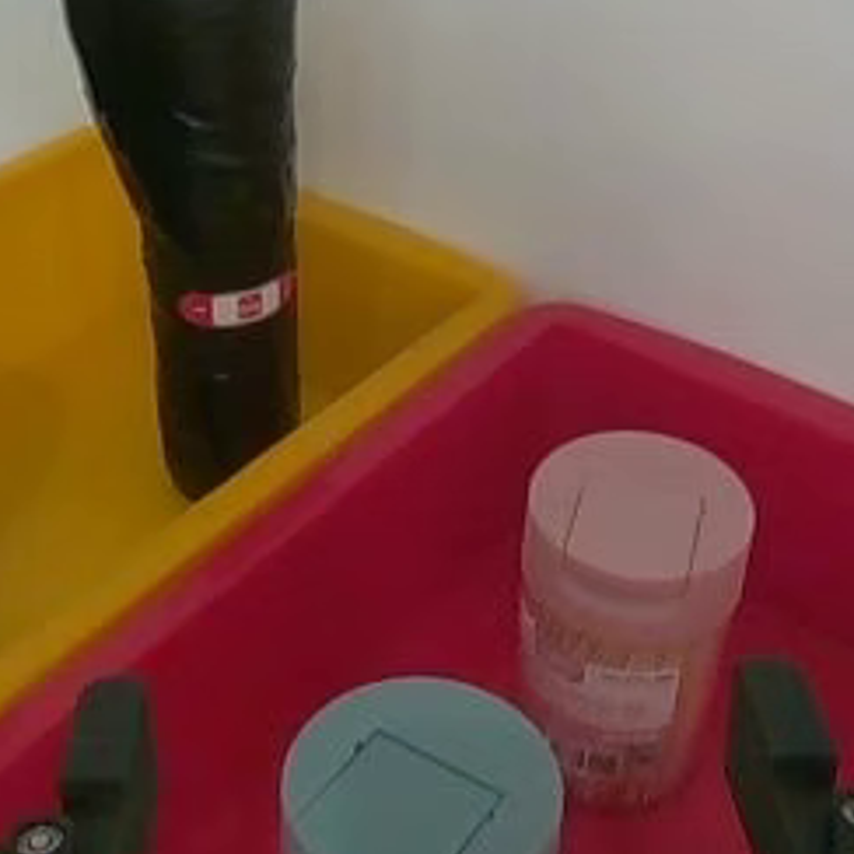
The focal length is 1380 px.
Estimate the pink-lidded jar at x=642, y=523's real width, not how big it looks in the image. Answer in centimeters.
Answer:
4.3 cm.
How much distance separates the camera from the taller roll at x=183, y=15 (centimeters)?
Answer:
30.9 cm.
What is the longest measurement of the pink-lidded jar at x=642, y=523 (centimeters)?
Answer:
8.6 cm.
